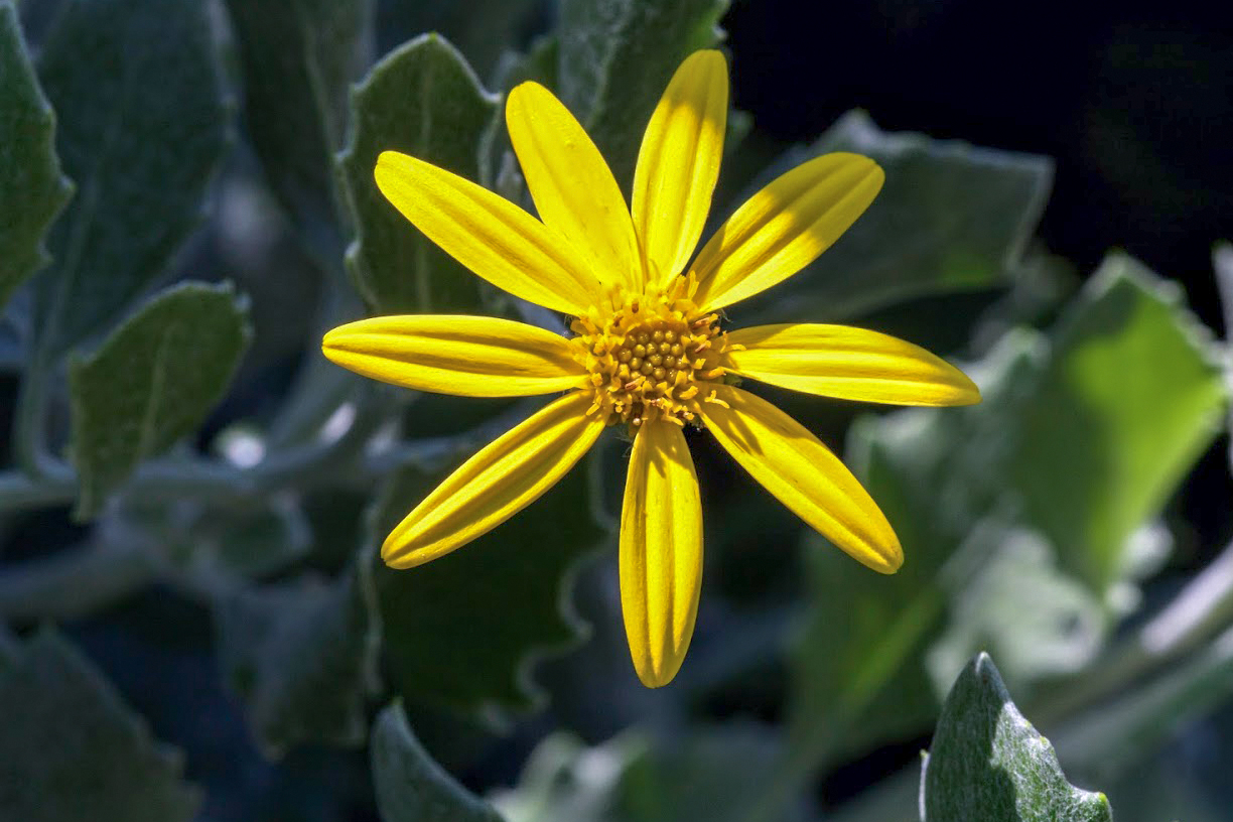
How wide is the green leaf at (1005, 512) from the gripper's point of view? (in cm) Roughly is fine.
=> 2 centimetres
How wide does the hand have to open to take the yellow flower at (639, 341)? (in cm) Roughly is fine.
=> 3 centimetres
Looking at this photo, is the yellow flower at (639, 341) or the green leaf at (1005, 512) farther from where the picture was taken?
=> the green leaf
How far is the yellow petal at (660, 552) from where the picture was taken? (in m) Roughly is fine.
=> 0.11 metres
